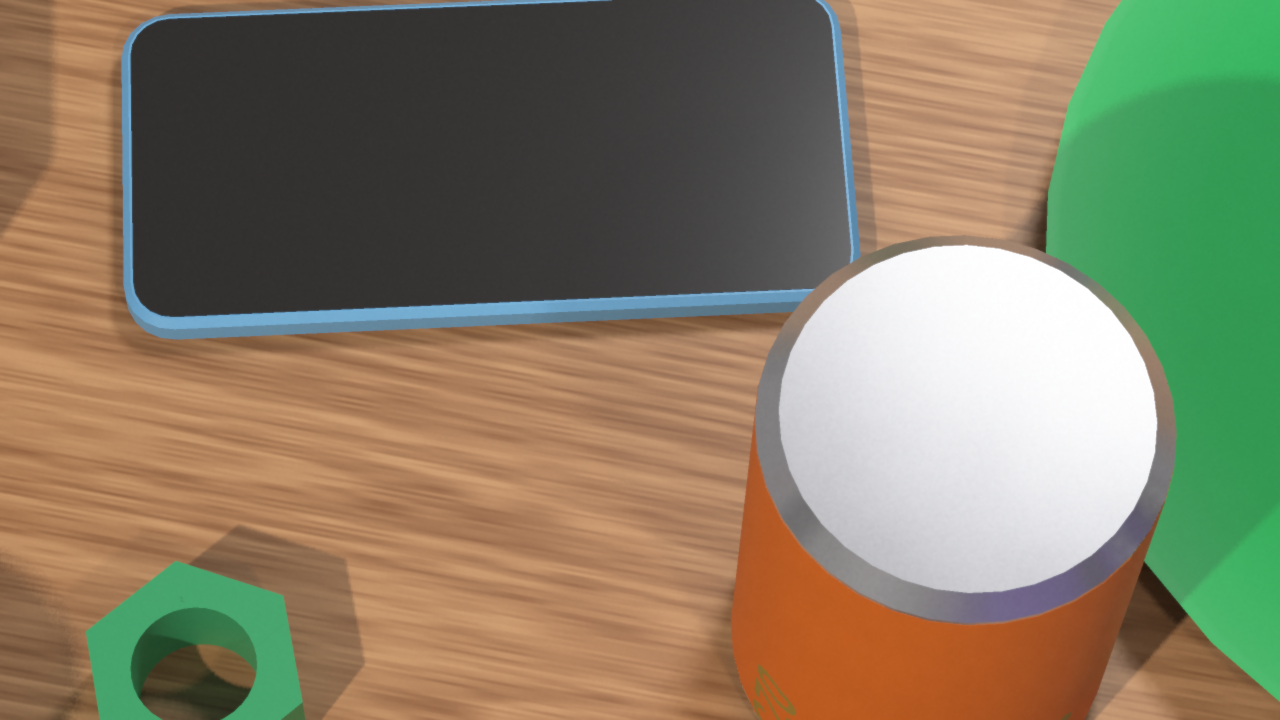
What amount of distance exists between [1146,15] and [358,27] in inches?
6.44

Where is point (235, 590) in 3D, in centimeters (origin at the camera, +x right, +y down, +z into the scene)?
(-7.8, 4.5, 81.5)

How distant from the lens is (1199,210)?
2.836 feet

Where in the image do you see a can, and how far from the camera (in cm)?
(948, 489), 73.0 cm

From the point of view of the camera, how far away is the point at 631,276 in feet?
2.815

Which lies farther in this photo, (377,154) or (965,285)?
(377,154)

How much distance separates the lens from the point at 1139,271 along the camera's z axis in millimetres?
854

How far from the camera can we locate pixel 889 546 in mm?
726

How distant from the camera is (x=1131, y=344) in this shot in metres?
0.742

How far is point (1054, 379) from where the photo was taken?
739 mm

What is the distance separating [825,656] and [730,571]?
0.266 ft

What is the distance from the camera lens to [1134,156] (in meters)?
0.864

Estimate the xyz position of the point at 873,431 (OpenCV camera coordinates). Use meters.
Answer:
(0.041, 0.012, 0.734)

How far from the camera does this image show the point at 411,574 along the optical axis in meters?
0.839

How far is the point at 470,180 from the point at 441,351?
0.036 meters

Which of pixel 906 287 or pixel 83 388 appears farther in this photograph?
pixel 83 388

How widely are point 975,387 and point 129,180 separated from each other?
0.692 ft
